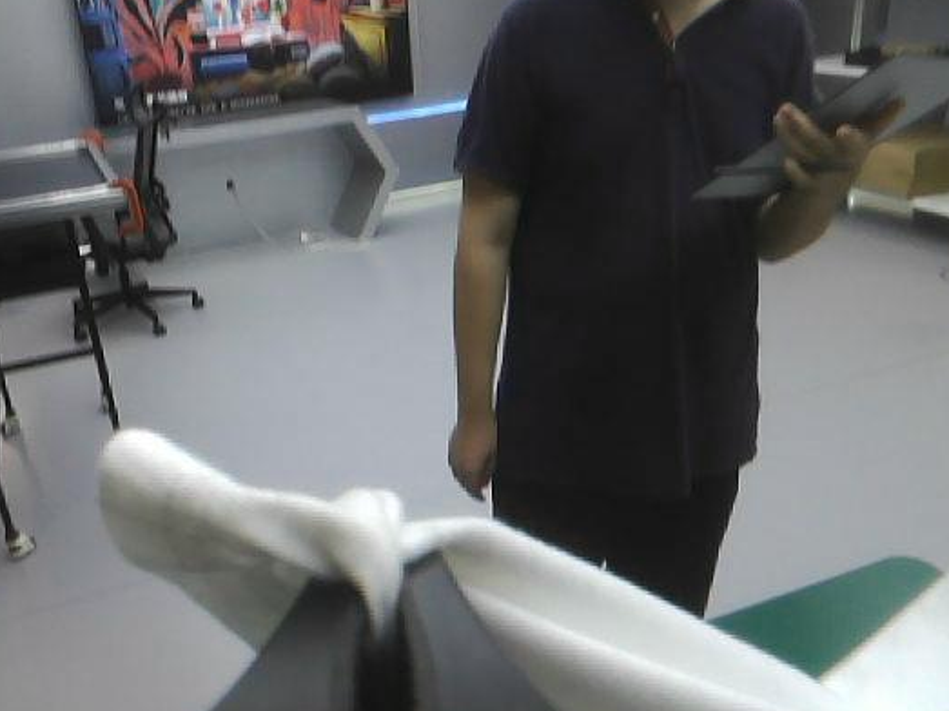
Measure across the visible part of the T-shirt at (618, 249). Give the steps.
Actual size: about 59.8 cm
Edges: (588, 487), (650, 11)
Apparent size = sqrt((650 - 588)^2 + (487 - 11)^2) = 480 px
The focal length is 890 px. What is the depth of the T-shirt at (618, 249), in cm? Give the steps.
Distance = focal length * actual size / apparent size = 890 * 59.8 / 480 = 110.9 cm
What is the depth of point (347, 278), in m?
4.249
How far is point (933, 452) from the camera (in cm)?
258.7
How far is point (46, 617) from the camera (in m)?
2.238
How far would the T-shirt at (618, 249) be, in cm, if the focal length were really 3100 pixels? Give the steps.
Distance = focal length * actual size / apparent size = 3100 * 59.8 / 480 = 386.2 cm
